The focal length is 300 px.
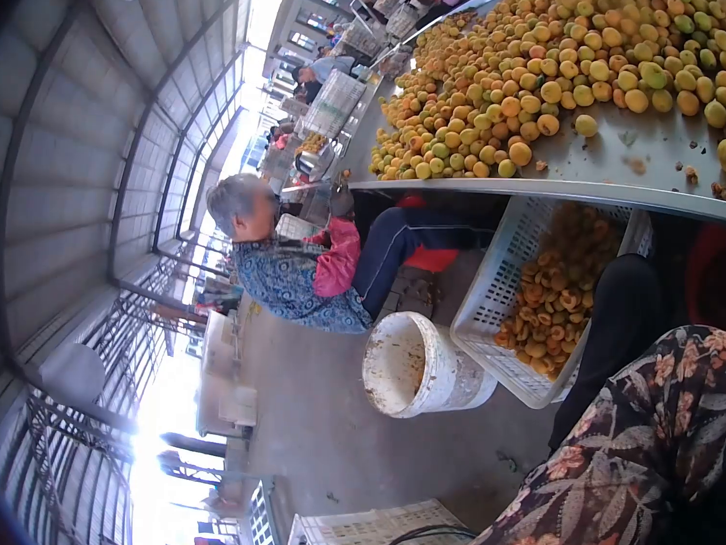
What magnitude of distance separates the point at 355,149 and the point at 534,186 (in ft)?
3.735

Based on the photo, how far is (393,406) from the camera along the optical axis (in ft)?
2.794

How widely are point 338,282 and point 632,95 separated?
0.893m

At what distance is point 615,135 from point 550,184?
16.8cm

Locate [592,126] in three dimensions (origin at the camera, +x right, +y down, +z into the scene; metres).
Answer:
(0.406, -0.265, 0.376)

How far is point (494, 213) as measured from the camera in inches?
37.16

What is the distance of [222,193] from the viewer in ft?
2.724

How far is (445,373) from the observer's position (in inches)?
28.77

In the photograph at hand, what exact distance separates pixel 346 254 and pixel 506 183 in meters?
0.532

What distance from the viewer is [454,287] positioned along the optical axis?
112.0cm

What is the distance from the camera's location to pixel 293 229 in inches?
80.09

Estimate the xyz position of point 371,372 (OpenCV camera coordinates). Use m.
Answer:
(0.023, 0.327, 0.951)

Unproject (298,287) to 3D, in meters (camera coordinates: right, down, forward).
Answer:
(-0.198, 0.047, 0.905)

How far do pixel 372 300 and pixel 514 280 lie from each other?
0.465 m

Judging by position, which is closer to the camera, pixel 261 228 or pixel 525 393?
pixel 525 393

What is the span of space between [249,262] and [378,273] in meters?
0.400

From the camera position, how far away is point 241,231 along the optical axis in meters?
0.906

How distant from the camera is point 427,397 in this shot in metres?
0.710

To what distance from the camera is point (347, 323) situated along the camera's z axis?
1.028 meters
